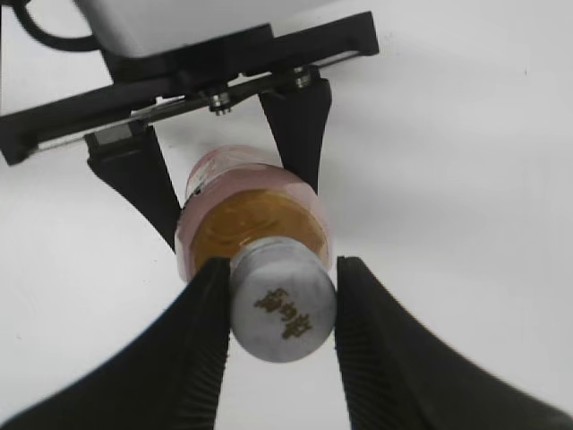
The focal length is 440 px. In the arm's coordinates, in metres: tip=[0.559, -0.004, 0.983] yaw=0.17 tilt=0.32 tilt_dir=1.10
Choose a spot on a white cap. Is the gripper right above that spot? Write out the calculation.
White cap: at (283, 309)
Going straight down, the gripper lands at: (284, 290)
Gap right in the image ≈ -0.003 m
Gap up in the image ≈ 0.001 m
Image right, in the arm's axes = (cos(yaw), sin(yaw)) = (cos(0.17), sin(0.17)) = (0.986, 0.169)
Image up, in the arm's axes = (-sin(yaw), cos(yaw)) = (-0.169, 0.986)
Move = gap right × image right + gap up × image up = -0.003 × (0.986, 0.169) + 0.001 × (-0.169, 0.986) = (-0.003, 0.000) m
New position = tip + move = (0.559, -0.004) + (-0.003, 0.000) = (0.556, -0.004) m
Length of the move = √((-0.003)² + 0.000²) = 0.003 m
Lined up (within 0.02 m)? 0.003 < 0.02, so yes
